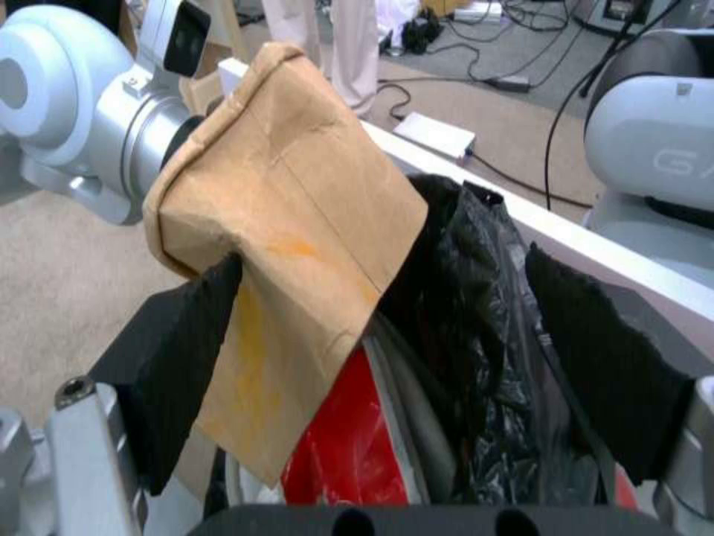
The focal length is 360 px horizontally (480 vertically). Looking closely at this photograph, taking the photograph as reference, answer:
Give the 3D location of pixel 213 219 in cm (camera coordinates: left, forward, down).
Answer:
(5.3, 13.2, -1.3)

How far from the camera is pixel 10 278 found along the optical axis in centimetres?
100.4

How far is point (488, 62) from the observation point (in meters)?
1.668

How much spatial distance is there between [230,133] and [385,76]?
5.426ft

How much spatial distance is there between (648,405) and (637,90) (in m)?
0.663

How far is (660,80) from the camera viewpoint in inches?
22.12

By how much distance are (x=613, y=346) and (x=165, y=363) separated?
0.106 meters

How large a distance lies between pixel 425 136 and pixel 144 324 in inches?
47.54

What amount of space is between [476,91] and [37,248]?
1.576m

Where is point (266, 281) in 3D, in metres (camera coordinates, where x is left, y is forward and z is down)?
(0.033, 0.131, 0.004)

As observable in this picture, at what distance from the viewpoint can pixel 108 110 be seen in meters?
0.266

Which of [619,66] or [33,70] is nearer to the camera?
[33,70]

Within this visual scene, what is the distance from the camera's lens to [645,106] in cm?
56.1

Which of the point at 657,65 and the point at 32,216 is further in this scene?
the point at 32,216

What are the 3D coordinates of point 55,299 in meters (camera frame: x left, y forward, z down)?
(0.795, 0.947, 0.065)

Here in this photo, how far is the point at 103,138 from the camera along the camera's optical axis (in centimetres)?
26.7

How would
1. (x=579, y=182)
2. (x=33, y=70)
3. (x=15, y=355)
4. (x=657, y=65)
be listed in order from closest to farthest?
(x=33, y=70) → (x=657, y=65) → (x=15, y=355) → (x=579, y=182)

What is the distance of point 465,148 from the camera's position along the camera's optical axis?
1158mm

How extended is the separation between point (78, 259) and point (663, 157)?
4.471ft

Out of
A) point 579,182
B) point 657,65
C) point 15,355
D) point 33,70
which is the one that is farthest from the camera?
point 579,182

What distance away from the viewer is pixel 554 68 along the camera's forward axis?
160.4cm

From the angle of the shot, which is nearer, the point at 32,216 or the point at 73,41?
the point at 73,41

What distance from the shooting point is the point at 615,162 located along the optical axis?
60.4 centimetres
